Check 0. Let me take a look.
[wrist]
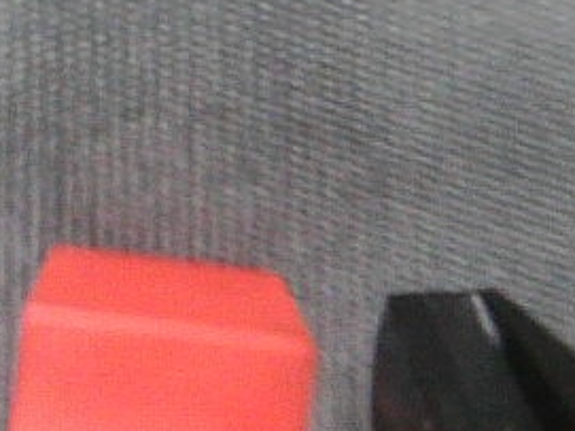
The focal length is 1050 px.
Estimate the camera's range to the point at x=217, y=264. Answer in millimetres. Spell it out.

one hundred seventy-two millimetres

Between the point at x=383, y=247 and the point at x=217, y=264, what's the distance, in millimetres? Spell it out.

twenty-seven millimetres

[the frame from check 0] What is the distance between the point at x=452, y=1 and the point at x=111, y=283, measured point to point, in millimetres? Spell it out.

sixty-eight millimetres

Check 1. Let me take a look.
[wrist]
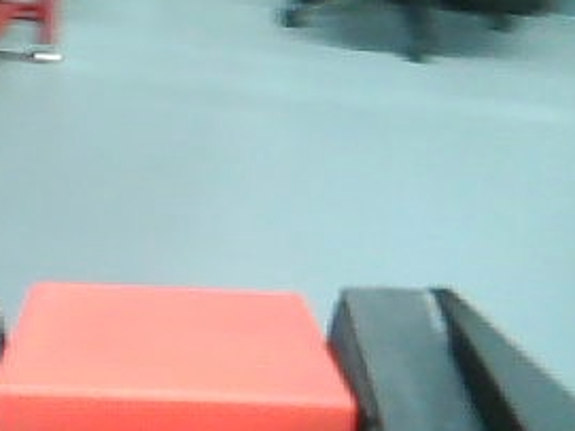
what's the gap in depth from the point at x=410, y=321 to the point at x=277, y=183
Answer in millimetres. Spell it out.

two thousand thirty-one millimetres

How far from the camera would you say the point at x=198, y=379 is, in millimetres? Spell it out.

ninety-seven millimetres

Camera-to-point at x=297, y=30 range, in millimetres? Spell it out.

two thousand eight hundred twenty-seven millimetres

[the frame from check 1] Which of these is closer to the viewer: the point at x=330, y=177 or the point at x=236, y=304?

the point at x=236, y=304

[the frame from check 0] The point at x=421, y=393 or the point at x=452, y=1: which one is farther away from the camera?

the point at x=452, y=1

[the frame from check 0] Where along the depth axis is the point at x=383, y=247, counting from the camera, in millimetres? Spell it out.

one hundred seventy-four millimetres

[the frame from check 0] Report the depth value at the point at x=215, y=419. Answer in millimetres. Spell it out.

one hundred twenty-two millimetres

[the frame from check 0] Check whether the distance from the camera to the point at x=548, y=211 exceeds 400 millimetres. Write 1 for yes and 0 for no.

0

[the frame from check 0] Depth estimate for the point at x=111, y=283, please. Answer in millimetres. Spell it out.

one hundred forty-six millimetres

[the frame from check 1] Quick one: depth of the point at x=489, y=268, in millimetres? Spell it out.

one thousand nine hundred sixty millimetres

